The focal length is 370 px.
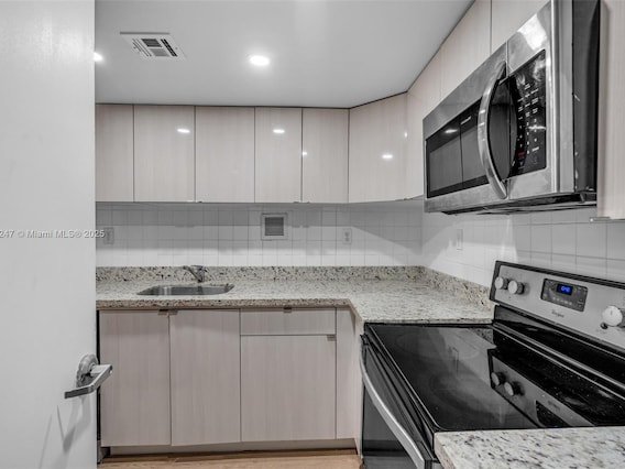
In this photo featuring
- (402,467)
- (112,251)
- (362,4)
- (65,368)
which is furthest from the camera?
(112,251)

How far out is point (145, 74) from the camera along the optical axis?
186cm

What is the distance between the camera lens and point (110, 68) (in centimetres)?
180

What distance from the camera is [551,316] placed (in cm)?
113

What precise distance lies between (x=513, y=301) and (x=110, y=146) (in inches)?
92.8

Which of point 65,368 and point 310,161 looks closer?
point 65,368

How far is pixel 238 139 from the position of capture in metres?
2.34

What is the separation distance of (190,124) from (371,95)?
3.71ft

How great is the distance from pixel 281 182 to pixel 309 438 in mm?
1515

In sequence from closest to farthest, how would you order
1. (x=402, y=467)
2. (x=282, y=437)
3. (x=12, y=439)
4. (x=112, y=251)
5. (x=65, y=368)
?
1. (x=12, y=439)
2. (x=65, y=368)
3. (x=402, y=467)
4. (x=282, y=437)
5. (x=112, y=251)

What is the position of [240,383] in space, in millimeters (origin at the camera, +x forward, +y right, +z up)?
(2031, -397, -823)

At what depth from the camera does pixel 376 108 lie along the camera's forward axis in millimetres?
2192

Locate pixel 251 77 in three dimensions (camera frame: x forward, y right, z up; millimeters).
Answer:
(1891, -313, 806)

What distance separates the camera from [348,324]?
2037 mm

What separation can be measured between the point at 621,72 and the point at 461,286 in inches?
54.6

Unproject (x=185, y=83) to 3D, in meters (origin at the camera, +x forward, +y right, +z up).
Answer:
(1.96, -0.67, 0.80)

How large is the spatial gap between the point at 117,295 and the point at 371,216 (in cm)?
171

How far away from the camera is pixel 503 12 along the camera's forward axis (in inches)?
40.8

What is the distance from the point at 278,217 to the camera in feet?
8.73

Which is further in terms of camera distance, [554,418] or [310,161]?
[310,161]

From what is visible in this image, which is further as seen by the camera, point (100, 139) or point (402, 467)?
point (100, 139)

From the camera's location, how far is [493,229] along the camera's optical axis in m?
1.63

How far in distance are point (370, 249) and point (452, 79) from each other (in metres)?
1.46
